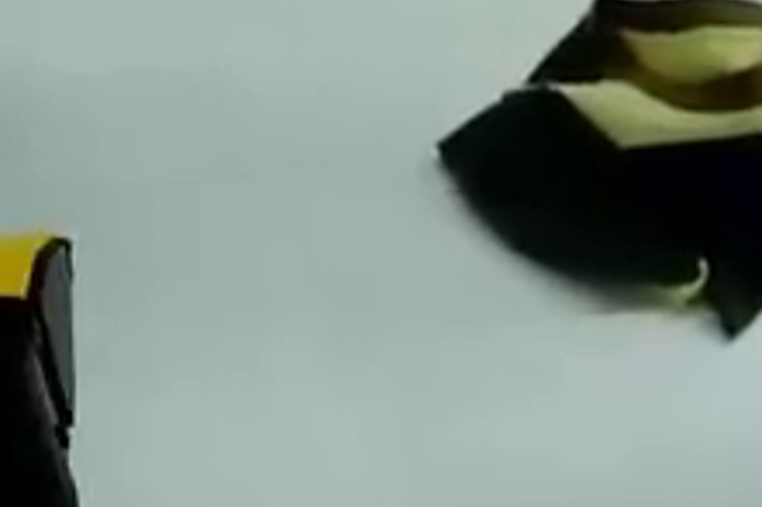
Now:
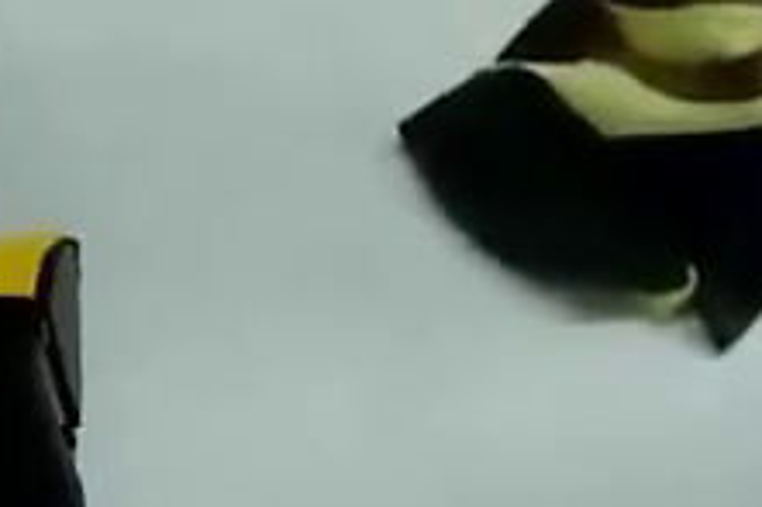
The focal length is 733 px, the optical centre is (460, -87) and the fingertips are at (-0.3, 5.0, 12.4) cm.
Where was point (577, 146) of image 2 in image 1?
[596, 157]
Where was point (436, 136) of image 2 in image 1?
[471, 153]
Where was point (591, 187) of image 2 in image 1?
[609, 194]
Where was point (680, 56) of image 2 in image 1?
[687, 74]
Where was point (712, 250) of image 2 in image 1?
[720, 245]
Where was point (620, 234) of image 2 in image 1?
[636, 234]
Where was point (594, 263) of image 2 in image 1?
[615, 261]
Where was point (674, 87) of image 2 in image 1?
[680, 101]
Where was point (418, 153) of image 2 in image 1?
[456, 169]
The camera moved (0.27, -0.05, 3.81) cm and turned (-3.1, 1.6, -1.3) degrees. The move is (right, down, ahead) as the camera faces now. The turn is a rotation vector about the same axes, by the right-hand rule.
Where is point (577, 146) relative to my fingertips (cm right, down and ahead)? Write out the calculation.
Match in image 1: (596, 157)
Lens distortion: too large to triangulate
Depth by eye ≈ 28.7 cm
Right of the camera ≈ 4.8 cm
Down from the camera ≈ 9.5 cm
From the fingertips = (right, down, depth) - fingertips = (4.8, 9.5, 28.7) - (-0.3, 5.0, 12.4) = (5.1, 4.5, 16.3) cm
Would the fingertips close on that exact spot? no
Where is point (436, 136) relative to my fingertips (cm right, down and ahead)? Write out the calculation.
Match in image 1: (471, 153)
Lens distortion: too large to triangulate
Depth by eye ≈ 31.0 cm
Right of the camera ≈ -1.1 cm
Down from the camera ≈ 9.7 cm
From the fingertips = (right, down, depth) - fingertips = (-1.1, 9.7, 31.0) - (-0.3, 5.0, 12.4) = (-0.8, 4.7, 18.6) cm
Would the fingertips close on that exact spot? no
